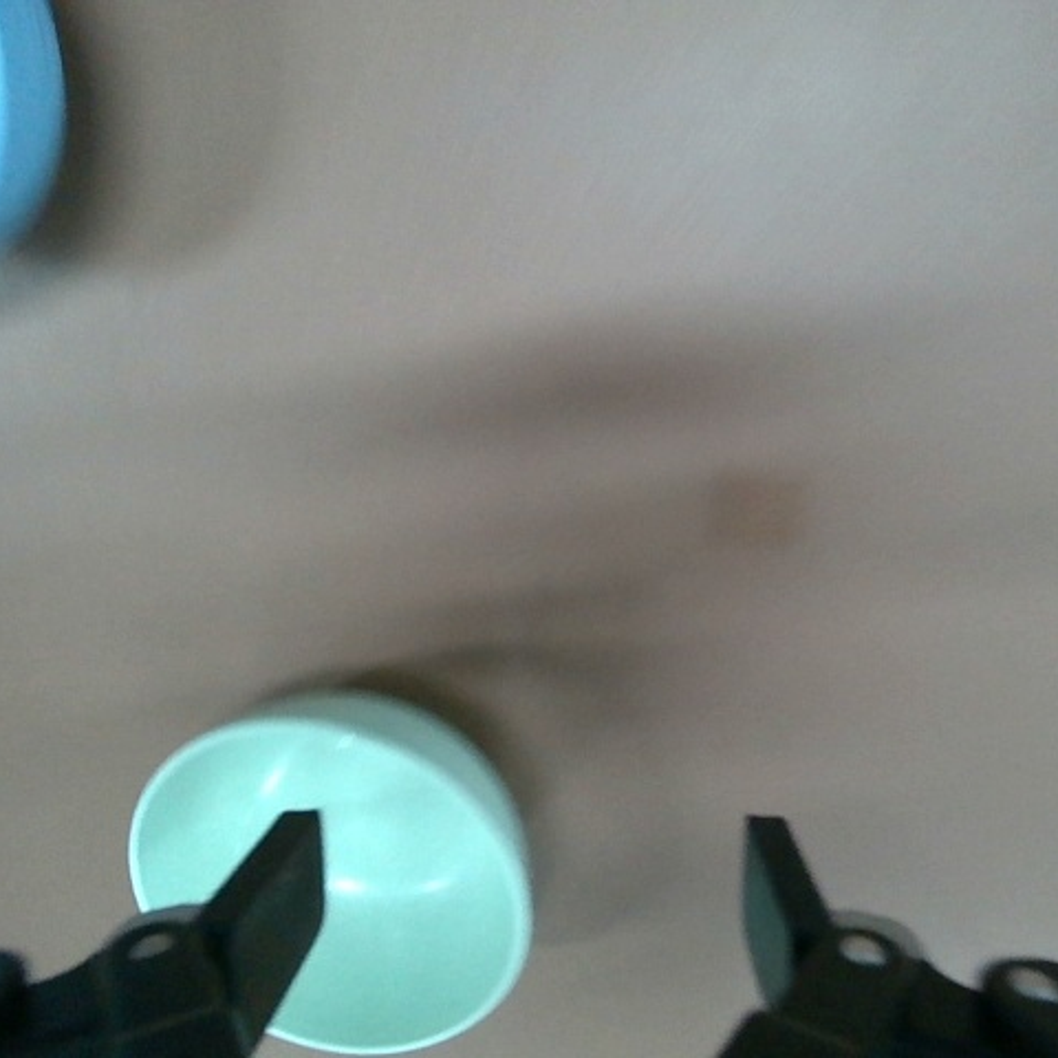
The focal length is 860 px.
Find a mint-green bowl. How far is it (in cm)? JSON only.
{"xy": [422, 946], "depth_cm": 30.3}
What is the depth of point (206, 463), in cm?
28.7
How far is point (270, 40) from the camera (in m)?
0.242
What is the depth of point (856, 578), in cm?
27.6
